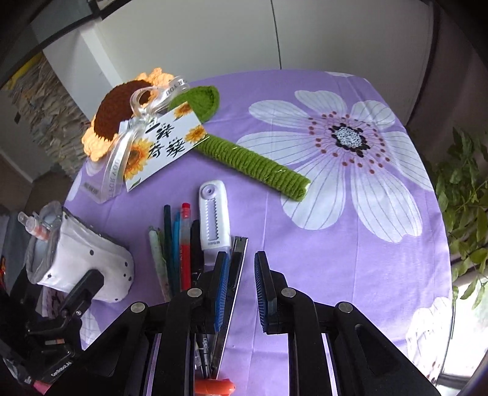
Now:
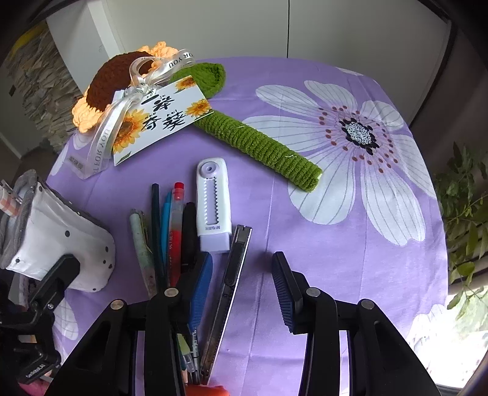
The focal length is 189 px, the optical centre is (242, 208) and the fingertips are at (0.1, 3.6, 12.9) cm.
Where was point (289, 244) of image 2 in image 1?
[282, 250]
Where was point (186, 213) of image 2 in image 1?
[193, 229]
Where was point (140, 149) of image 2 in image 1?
[148, 176]
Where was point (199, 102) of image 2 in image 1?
[195, 128]
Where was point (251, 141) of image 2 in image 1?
[244, 161]
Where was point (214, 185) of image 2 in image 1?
[214, 205]
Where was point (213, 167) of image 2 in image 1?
[213, 189]
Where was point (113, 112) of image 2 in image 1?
[121, 143]
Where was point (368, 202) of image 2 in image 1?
[359, 204]
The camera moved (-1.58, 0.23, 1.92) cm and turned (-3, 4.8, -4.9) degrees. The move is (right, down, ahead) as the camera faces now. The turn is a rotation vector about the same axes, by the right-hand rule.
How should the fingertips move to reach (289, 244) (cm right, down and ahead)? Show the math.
Same point in image 1: (282, 250)
Lens distortion: small
Corrected for the turn = (282, 250) rotated by (3, -4.8, 4.9) degrees = (262, 242)
Disparity in x = 262 - 289 = -27 px
Pixels from centre = 262 - 242 = 20 px
Depth = (focal length * move right - pixels from centre * move ahead) / disparity = (189 * (-1.58) - 20 * 1.92) / (-27) = (-298.62 - 38.4) / (-27) = -337.02 / (-27) = 12.5 cm
Right of the camera ~ 3.2 cm
Down from the camera ~ 2.5 cm
Offset = (right, down, depth) - fingertips = (3.2, 2.5, 12.5) - (0.1, 3.6, 12.9) = (3.1, -1.1, -0.4) cm
Between the fingers? maybe
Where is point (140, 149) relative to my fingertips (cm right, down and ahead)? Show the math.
Same point in image 1: (148, 176)
Lens distortion: too large to triangulate
Estimated depth ~ 14.9 cm
Right of the camera ~ -9.4 cm
Down from the camera ~ -5.4 cm
Offset = (right, down, depth) - fingertips = (-9.4, -5.4, 14.9) - (0.1, 3.6, 12.9) = (-9.5, -9.0, 2.0) cm
Between the fingers? no
